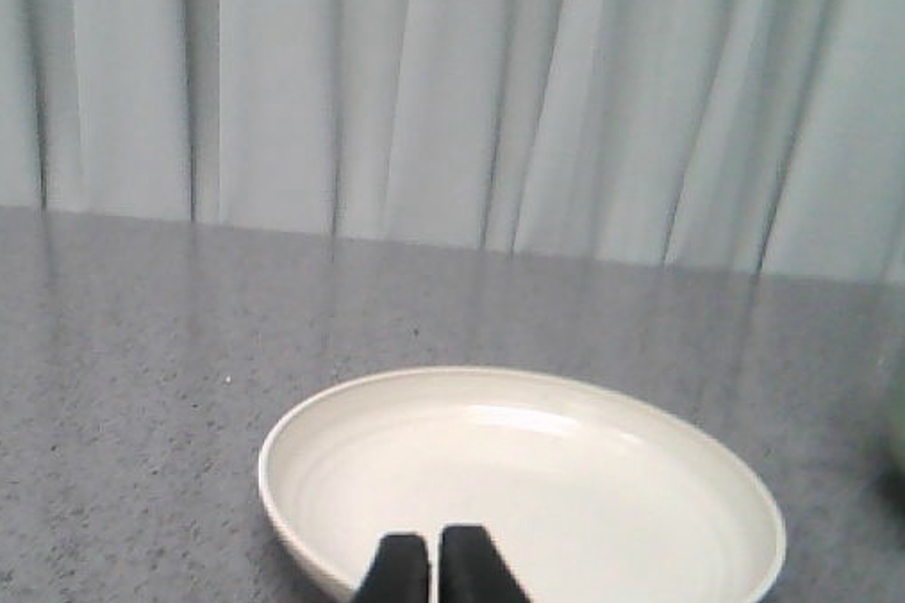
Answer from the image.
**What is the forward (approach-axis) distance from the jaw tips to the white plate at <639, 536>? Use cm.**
Around 19.4 centimeters

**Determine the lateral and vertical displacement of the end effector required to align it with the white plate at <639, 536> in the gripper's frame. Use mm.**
85 millimeters right, then 116 millimeters down

